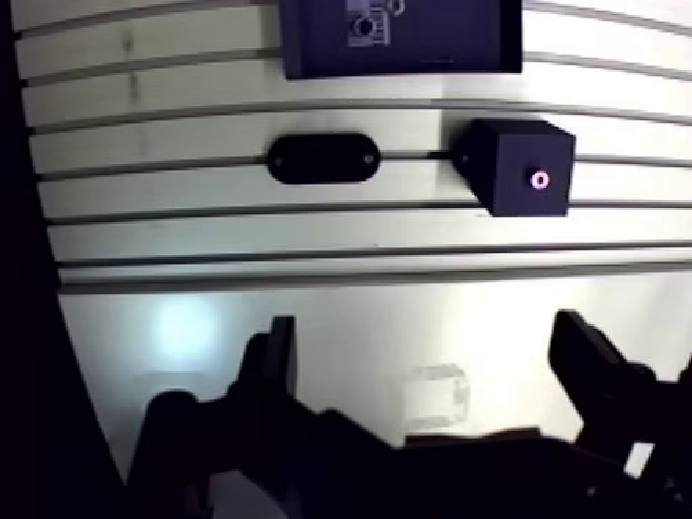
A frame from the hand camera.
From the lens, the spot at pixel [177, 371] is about 57 cm away.
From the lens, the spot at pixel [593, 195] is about 52 cm away.
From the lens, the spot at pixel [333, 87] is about 46 cm away.
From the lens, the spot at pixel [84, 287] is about 53 cm away.
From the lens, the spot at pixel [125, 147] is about 47 cm away.
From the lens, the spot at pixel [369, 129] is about 48 cm away.
